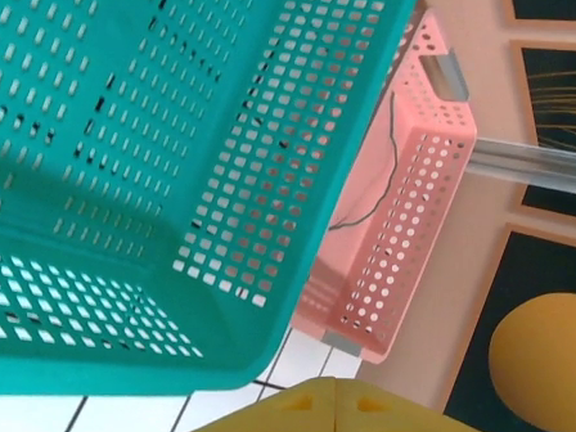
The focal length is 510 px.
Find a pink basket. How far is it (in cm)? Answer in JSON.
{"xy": [421, 202], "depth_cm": 59.2}
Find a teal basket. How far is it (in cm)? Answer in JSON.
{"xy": [241, 163], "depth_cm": 36.5}
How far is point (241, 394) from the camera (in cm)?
48.6
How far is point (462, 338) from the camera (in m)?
0.70
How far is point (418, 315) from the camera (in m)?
0.74
